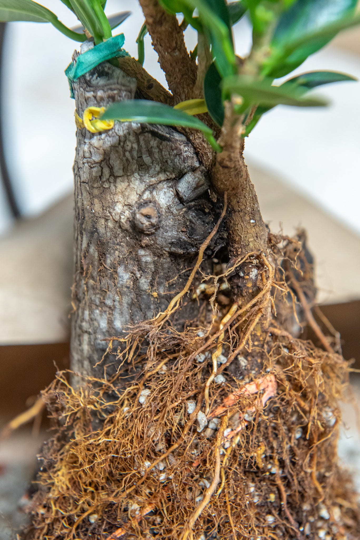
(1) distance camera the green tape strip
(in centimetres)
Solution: 21.5
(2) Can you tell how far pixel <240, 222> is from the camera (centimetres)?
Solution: 23.8
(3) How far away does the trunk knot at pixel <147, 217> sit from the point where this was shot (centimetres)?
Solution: 22.7
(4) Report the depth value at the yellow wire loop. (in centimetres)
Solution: 22.1
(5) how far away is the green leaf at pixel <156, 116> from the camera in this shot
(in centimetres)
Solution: 18.3
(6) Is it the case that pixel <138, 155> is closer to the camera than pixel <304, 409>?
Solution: yes
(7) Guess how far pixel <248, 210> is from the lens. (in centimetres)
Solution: 23.7
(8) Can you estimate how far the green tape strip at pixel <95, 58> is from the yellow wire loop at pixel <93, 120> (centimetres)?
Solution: 2.5
